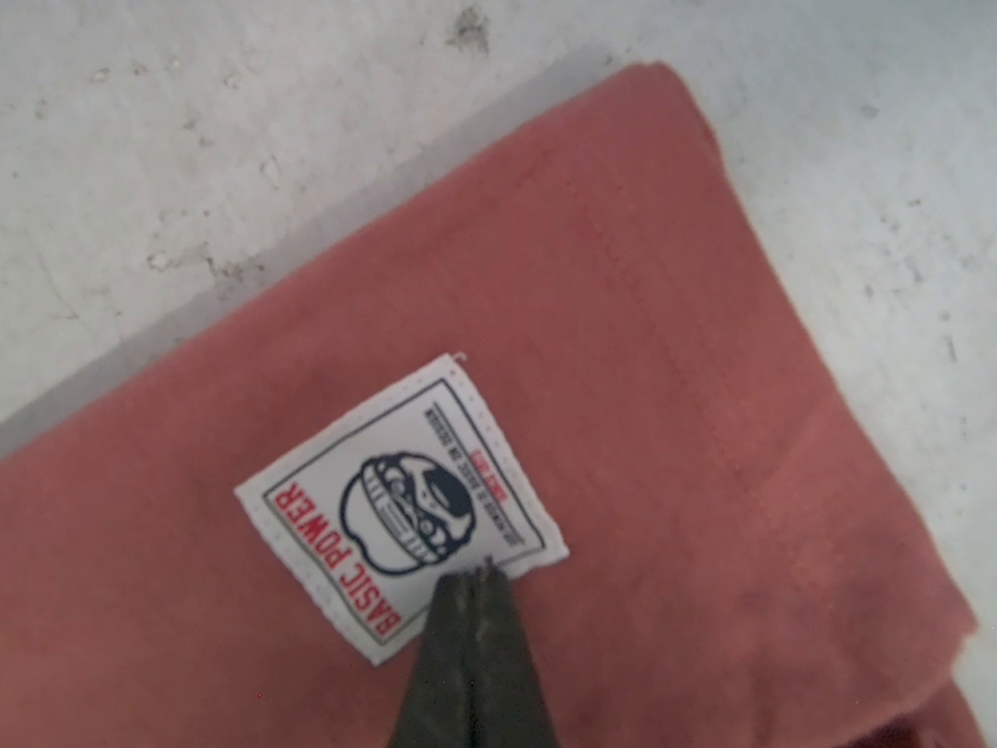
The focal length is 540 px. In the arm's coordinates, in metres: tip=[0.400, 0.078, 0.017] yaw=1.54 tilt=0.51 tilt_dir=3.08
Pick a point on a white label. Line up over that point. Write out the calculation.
White label: pixel (401, 508)
Going straight down, the gripper lands at: (469, 596)
Gap right in the image: about -0.013 m
Gap up in the image: about 0.018 m
Image right, in the arm's axes = (cos(yaw), sin(yaw)) = (cos(1.54), sin(1.54)) = (0.031, 1.000)
Image up, in the arm's axes = (-sin(yaw), cos(yaw)) = (-1.000, 0.031)
Move = gap right * image right + gap up * image up = -0.013 * (0.031, 1.000) + 0.018 * (-1.000, 0.031) = (-0.018, -0.012) m
New position = tip + move = (0.400, 0.078) + (-0.018, -0.012) = (0.382, 0.066) m
Distance to move = sqrt((-0.018)^2 + (-0.012)^2) = 0.022 m
Lined up already (within 0.02 m)? 0.022 >= 0.02, so no
